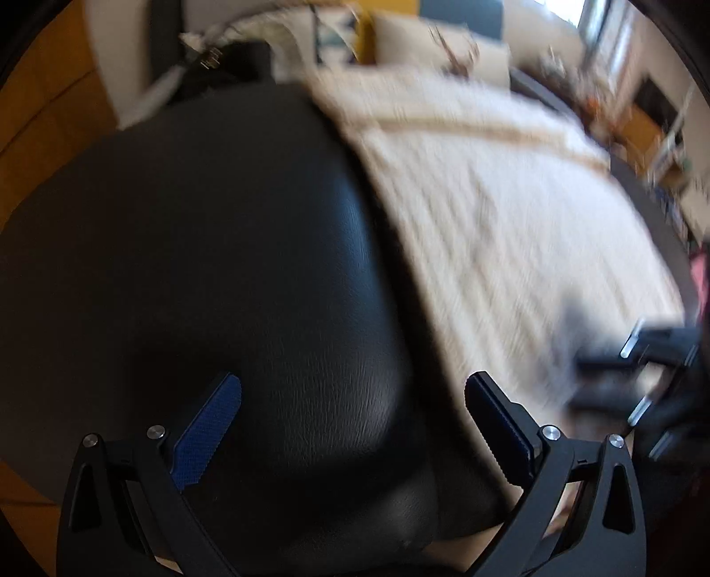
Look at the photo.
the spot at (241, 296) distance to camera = 17.0cm.
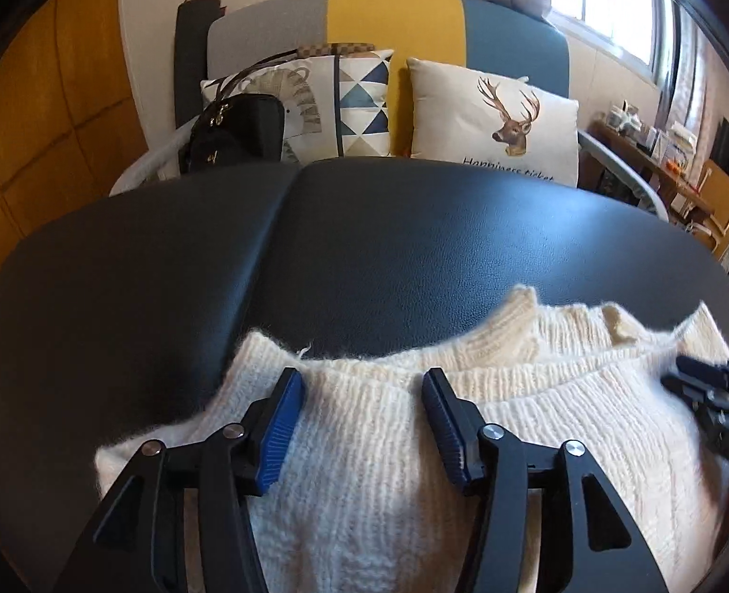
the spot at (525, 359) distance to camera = 13.7cm.
